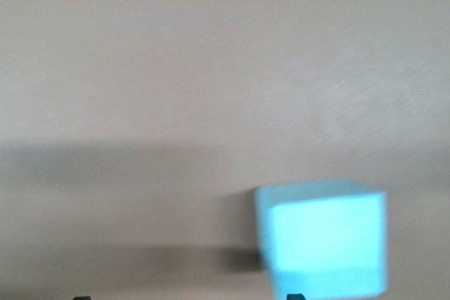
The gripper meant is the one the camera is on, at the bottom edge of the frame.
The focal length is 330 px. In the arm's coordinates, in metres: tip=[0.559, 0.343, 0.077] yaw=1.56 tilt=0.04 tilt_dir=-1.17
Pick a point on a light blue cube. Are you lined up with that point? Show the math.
Light blue cube: at (321, 228)
Where the gripper would land: (200, 244)
Gap right in the image ≈ 0.071 m
Gap up in the image ≈ 0.028 m
Image right, in the arm's axes = (cos(yaw), sin(yaw)) = (cos(1.56), sin(1.56)) = (0.011, 1.000)
Image up, in the arm's axes = (-sin(yaw), cos(yaw)) = (-1.000, 0.011)
Move = gap right * image right + gap up * image up = 0.071 * (0.011, 1.000) + 0.028 * (-1.000, 0.011) = (-0.027, 0.071) m
New position = tip + move = (0.559, 0.343) + (-0.027, 0.071) = (0.532, 0.414) m
Length of the move = sqrt((-0.027)^2 + 0.071^2) = 0.076 m
Lined up (within 0.02 m)? 0.076 >= 0.02, so no
